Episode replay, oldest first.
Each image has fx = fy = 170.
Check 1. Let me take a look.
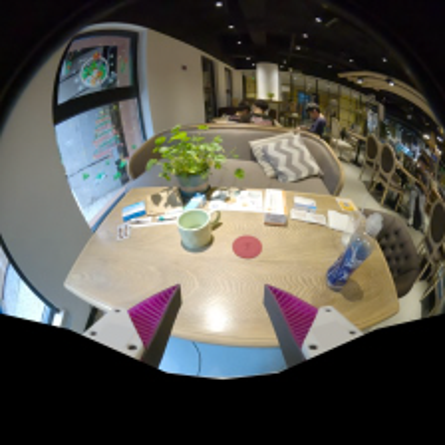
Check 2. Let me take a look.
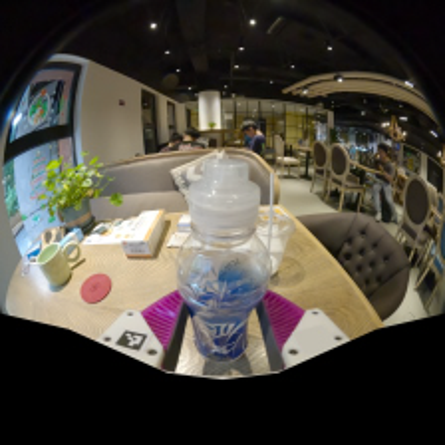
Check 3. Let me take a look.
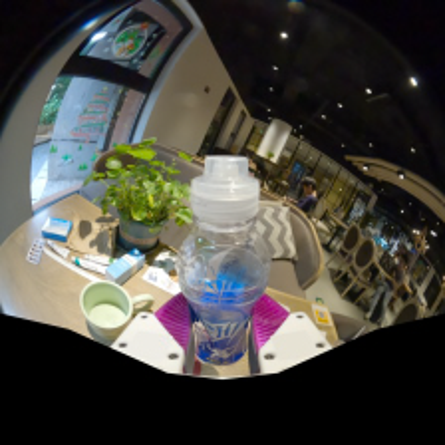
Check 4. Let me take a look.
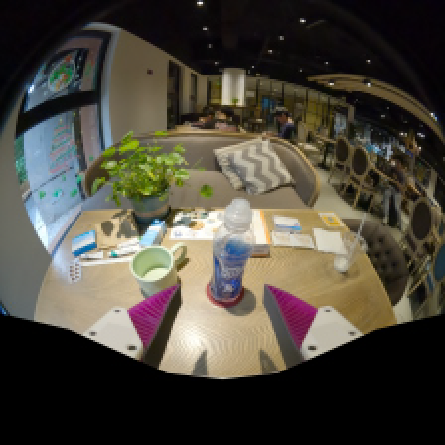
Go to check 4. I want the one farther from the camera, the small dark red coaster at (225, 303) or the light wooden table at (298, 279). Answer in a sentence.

In terms of distance to the camera, between the small dark red coaster at (225, 303) and the light wooden table at (298, 279) the larger belongs to the light wooden table.

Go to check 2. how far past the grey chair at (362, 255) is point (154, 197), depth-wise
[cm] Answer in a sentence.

Depth-wise, point (154, 197) exceeds the grey chair at (362, 255) by 74 centimetres.

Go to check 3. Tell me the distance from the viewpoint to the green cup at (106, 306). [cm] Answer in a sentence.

Seen from the camera, the green cup at (106, 306) lies at a depth of 27 centimetres.

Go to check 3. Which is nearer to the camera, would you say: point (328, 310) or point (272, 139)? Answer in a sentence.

Between point (328, 310) and point (272, 139), the one more in the foreground is point (328, 310).

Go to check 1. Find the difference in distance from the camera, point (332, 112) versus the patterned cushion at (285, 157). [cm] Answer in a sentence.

With the patterned cushion at (285, 157) set to zero depth, point (332, 112) sits at 300 centimetres.

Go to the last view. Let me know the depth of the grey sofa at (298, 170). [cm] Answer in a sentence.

The distance from the camera to the grey sofa at (298, 170) is 123 centimetres.

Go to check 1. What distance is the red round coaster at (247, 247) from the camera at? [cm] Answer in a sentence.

The distance between the camera and the red round coaster at (247, 247) comes out to 45 centimetres.

